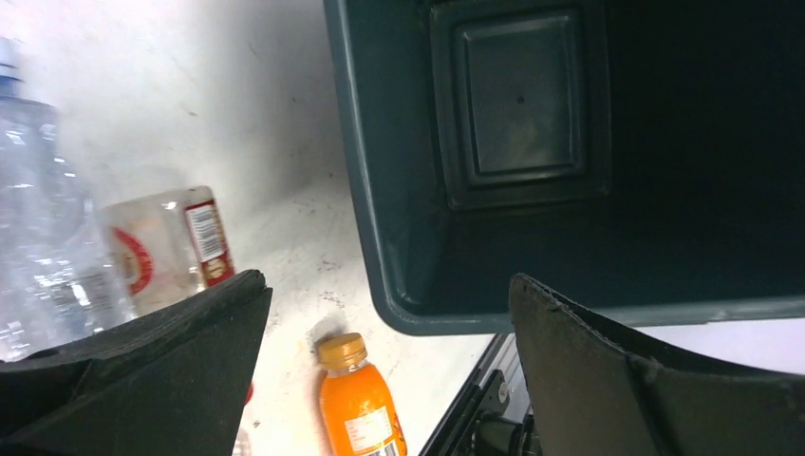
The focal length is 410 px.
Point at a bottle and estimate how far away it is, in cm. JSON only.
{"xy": [356, 404], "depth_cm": 33.7}
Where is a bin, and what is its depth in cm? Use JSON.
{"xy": [574, 132], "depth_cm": 50.0}
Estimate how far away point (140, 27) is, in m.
0.263
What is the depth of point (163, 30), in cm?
27.4
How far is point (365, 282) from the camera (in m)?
0.419
